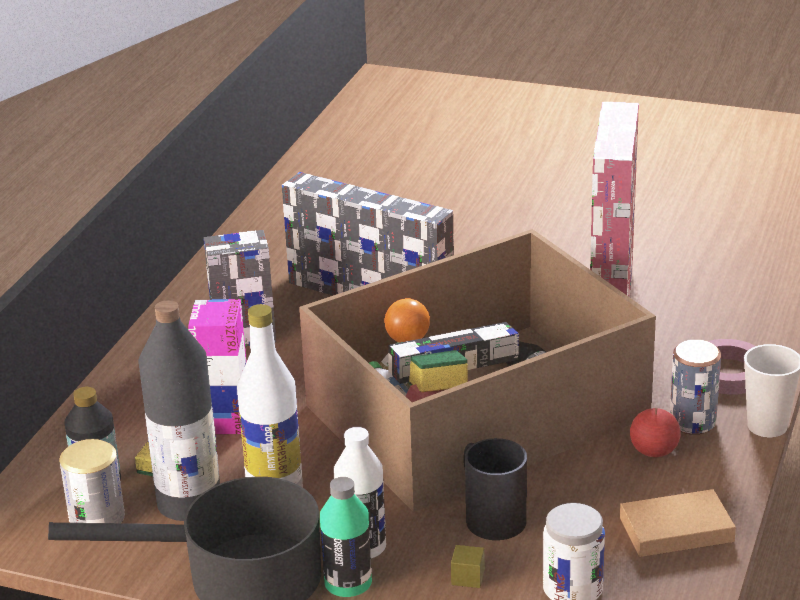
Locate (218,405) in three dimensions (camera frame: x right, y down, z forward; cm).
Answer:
(-25.7, 15.0, 256.3)

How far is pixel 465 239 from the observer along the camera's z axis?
10.008 feet

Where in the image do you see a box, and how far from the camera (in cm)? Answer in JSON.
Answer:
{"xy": [677, 522], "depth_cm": 234.5}

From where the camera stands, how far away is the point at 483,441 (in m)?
2.374

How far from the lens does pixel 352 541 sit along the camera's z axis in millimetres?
2236

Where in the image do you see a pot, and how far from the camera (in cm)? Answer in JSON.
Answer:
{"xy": [235, 533], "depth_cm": 237.7}

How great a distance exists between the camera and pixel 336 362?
2.499m

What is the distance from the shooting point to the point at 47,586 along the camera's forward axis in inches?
91.87

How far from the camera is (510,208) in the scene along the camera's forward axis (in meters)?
3.139

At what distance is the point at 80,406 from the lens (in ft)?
7.966

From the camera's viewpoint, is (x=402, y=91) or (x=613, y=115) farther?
(x=402, y=91)

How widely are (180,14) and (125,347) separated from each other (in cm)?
328.6

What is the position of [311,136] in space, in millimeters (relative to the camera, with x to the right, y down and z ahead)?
(-167, -308, 3406)

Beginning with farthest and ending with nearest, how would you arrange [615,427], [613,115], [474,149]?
[474,149] > [613,115] > [615,427]

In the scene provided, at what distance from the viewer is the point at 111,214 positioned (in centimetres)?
272.7

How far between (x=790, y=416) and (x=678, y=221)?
1.926 ft

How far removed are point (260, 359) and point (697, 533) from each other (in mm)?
605

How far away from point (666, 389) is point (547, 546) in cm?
50.8

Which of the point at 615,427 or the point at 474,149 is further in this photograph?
the point at 474,149
